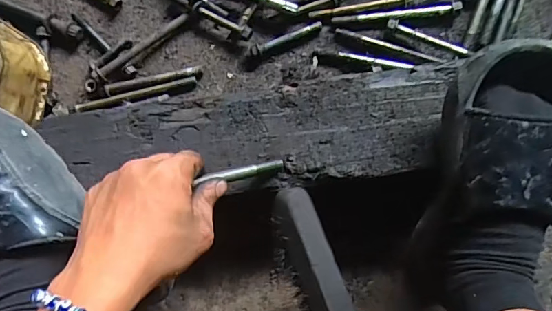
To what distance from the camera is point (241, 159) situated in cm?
39.7

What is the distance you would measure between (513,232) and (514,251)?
0.046 ft

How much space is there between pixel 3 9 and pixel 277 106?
354 mm

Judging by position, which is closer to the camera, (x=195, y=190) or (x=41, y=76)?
(x=195, y=190)

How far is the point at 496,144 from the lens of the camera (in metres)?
0.32

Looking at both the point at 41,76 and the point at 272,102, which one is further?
the point at 41,76

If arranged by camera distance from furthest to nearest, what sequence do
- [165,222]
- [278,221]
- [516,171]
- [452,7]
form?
[452,7]
[278,221]
[516,171]
[165,222]

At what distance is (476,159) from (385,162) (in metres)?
0.08

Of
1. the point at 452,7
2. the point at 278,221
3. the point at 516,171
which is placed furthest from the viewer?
the point at 452,7

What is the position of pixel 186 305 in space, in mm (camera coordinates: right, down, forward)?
(-103, 172, 500)

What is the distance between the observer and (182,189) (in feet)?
0.94

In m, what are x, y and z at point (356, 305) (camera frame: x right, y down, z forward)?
(0.089, 0.166, 0.483)

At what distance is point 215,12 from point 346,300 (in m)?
0.33

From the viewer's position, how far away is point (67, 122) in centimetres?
41.0

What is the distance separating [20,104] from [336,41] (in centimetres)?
34.2

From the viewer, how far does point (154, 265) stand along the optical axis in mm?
270

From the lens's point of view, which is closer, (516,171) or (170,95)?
(516,171)

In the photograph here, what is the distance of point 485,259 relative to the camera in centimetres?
33.2

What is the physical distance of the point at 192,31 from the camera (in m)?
0.50

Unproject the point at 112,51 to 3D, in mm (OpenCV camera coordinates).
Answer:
(-182, -116, 486)

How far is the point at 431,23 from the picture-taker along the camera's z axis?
481mm

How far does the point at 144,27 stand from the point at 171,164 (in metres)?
0.28

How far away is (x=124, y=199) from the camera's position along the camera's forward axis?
0.28 metres
